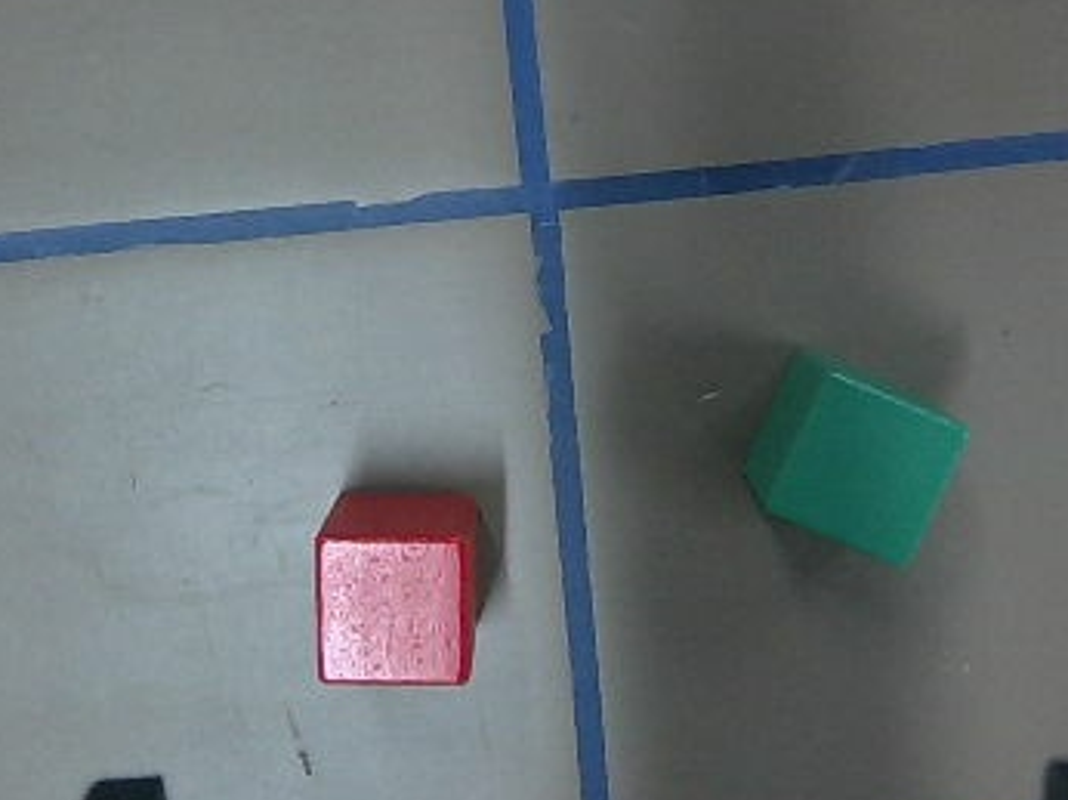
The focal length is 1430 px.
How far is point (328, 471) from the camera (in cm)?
50.0
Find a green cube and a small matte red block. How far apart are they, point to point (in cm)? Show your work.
Green cube: at (850, 458), depth ≈ 44.2 cm
Small matte red block: at (396, 551), depth ≈ 45.0 cm
Gap in the image plane ≈ 14.4 cm
Depth gap = 45.0 - 44.2 = 0.8 cm
Straight-line distance = √(gap in the image plane² + depth gap²) = √(14.4² + 0.8²) = 14.4 cm
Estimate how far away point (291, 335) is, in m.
0.49
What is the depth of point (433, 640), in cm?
45.2
